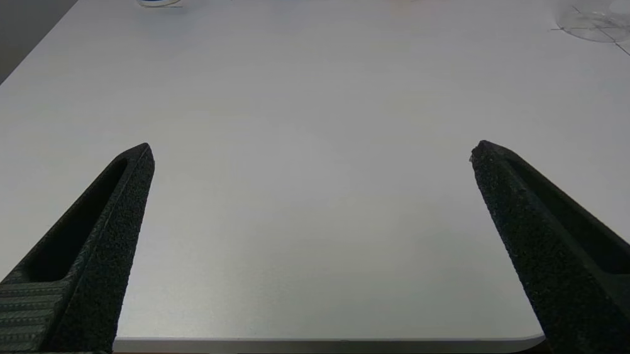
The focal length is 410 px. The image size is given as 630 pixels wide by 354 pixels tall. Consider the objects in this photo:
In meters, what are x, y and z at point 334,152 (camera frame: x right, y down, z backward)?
(0.015, -0.019, -0.315)

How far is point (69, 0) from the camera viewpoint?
0.670 meters

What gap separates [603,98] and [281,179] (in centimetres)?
29.6

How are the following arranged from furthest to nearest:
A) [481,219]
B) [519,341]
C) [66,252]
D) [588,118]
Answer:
[588,118]
[481,219]
[519,341]
[66,252]

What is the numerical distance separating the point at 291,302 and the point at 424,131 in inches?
7.16

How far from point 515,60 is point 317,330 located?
337mm

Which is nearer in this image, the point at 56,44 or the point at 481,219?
the point at 481,219

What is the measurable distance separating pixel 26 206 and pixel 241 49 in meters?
0.247

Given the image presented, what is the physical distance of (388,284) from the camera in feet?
0.780

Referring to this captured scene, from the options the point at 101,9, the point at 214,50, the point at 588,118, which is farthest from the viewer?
the point at 101,9

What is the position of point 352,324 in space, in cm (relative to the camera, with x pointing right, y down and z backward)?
(2.0, 7.9, -22.1)

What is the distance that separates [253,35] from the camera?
1.421 feet

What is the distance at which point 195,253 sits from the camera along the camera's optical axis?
24.9cm

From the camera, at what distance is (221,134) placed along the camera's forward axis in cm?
32.7

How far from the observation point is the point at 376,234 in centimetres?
26.3

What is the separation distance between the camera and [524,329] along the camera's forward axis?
0.728 ft

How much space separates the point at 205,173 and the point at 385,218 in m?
0.133

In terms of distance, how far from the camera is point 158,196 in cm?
28.0

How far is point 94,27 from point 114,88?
0.135m

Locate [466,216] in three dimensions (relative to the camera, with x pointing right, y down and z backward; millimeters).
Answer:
(99, 26, -275)

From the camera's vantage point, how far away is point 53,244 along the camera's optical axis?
7.9 cm

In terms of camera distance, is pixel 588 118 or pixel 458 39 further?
pixel 458 39

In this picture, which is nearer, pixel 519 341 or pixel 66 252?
pixel 66 252
